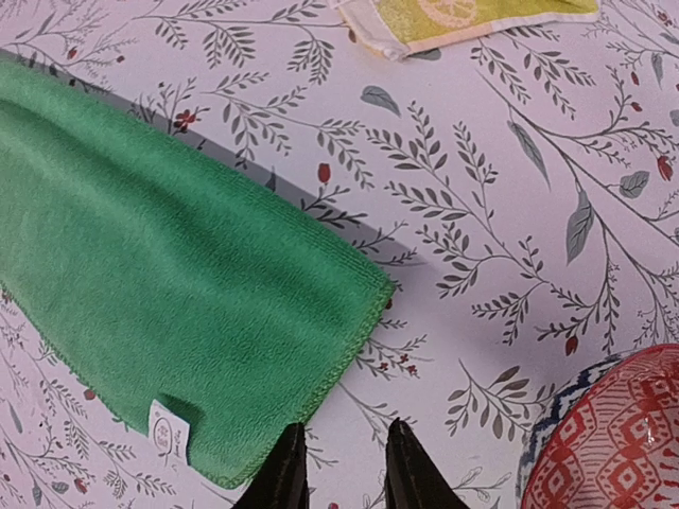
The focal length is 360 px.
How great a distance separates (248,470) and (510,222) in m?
0.177

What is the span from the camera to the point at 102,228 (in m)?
0.167

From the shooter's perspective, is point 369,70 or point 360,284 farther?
point 369,70

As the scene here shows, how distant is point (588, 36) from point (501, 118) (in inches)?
4.10

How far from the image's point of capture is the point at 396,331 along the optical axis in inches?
6.44

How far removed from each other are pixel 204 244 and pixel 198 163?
0.040m

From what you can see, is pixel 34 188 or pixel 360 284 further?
pixel 34 188

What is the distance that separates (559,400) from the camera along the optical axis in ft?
0.393

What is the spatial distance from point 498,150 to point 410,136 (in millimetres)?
46

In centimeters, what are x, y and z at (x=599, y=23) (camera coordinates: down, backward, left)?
(-15.5, -16.8, -17.6)

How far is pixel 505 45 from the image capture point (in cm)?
17.0

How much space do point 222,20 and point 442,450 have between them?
0.887ft

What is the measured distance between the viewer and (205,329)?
0.161 metres

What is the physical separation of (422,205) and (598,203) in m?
0.102

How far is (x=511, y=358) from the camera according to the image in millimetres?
159

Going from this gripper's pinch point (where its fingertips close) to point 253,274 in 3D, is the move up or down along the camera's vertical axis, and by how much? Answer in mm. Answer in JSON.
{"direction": "up", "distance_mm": 42}

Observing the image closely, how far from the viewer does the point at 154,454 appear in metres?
0.166

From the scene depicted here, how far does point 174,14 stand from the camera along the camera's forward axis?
0.601 feet

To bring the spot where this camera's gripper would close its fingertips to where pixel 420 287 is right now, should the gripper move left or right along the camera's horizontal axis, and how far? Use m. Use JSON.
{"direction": "right", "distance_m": 0.035}

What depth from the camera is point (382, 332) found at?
16.4 centimetres

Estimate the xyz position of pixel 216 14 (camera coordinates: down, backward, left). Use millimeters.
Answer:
(-147, -181, 77)

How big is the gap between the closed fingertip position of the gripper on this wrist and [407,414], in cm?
7.8

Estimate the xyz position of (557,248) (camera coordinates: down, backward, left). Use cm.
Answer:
(-0.2, -16.1, -11.0)

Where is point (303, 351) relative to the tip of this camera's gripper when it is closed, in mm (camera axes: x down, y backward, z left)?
(-8, -64, 18)
